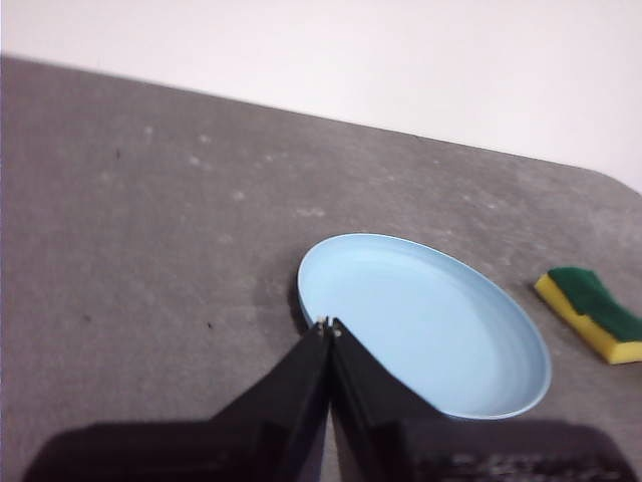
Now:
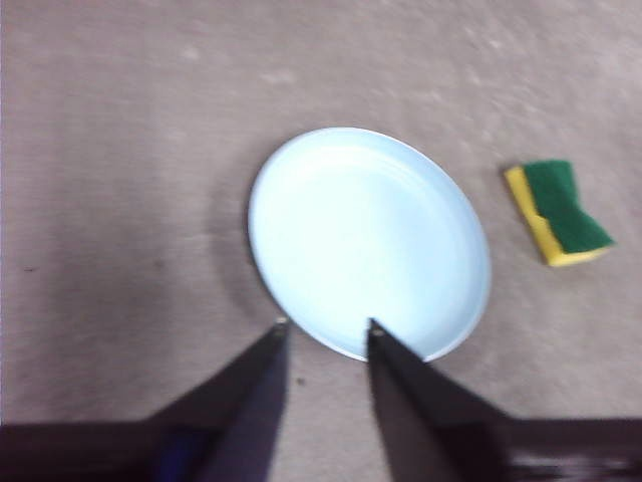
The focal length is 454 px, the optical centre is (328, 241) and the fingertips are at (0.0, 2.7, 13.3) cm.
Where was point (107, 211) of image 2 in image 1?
[162, 284]
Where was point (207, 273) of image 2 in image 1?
[256, 336]
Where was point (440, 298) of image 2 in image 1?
[499, 377]
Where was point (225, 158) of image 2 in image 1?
[270, 256]
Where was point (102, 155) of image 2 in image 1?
[162, 247]
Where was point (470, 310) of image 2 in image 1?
[533, 391]
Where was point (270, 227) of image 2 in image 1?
[315, 303]
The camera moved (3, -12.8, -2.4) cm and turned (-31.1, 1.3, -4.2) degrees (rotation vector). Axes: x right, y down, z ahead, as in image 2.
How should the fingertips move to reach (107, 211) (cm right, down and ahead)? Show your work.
In image 1: (162, 284)
Lens distortion: small
Without the rotation = (162, 284) rotated by (31.1, -1.3, 4.2) degrees = (137, 7)
Disparity in y = 7 - 211 = -204 px
Pixels from centre = 7 - 241 = -234 px
Depth = (focal length · move down - pixels from centre · move ahead) / disparity = (454 · (-12.8) - (-234) · (-2.4)) / (-204) = (-5811.2 - 561.6) / (-204) = -6372.8 / (-204) = 31.2 cm
Right of the camera ≈ -15.0 cm
Down from the camera ≈ -2.1 cm
Offset = (right, down, depth) - fingertips = (-15.0, -2.1, 31.2) - (0.0, 2.7, 13.3) = (-15.0, -4.8, 17.9) cm
Between the fingers? no
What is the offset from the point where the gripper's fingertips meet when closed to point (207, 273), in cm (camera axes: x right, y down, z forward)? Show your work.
In image 1: (256, 336)
Lens distortion: small
Without the rotation = (256, 336) rotated by (31.1, -1.3, 4.2) degrees = (244, 76)
Disparity in y = 76 - 273 = -197 px
Pixels from centre = 76 - 241 = -165 px
Depth = (focal length · move down - pixels from centre · move ahead) / disparity = (454 · (-12.8) - (-165) · (-2.4)) / (-197) = (-5811.2 - 396) / (-197) = -6207.2 / (-197) = 31.5 cm
Right of the camera = (x - centre x) · depth / focal length = (207 - 328) · 31.5 / 454 = -8.4 cm
Down from the camera = (y - centre y) · depth / focal length = (273 - 241) · 31.5 / 454 = 2.2 cm
Offset = (right, down, depth) - fingertips = (-8.4, 2.2, 31.5) - (0.0, 2.7, 13.3) = (-8.4, -0.5, 18.2) cm
Between the fingers? no
